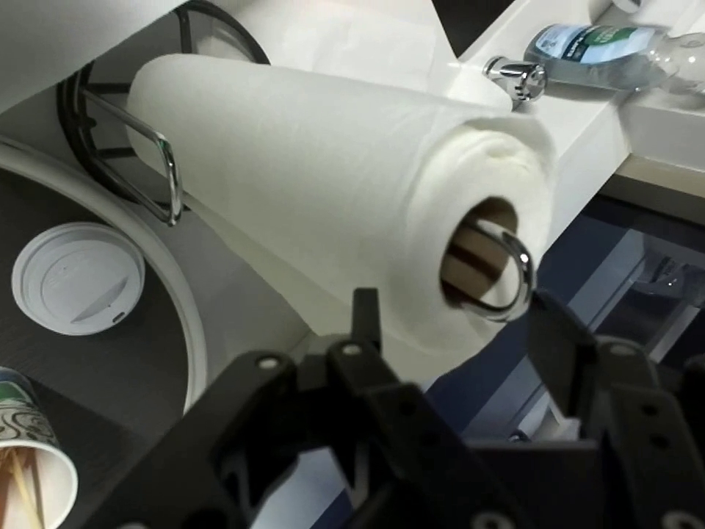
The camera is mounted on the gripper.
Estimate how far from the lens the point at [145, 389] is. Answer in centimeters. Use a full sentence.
The point at [145, 389] lies at roughly 48 cm from the camera.
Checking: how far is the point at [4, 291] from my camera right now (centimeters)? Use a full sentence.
From where the picture was taken, the point at [4, 291] is about 39 cm away.
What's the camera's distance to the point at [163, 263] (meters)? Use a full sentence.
The camera is separated from the point at [163, 263] by 0.44 m.
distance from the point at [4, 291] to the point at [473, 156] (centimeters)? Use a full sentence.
A string stretched from the point at [4, 291] to the point at [473, 156] would measure 37 cm.
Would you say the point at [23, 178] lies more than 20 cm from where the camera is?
yes
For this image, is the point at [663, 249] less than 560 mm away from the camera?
no
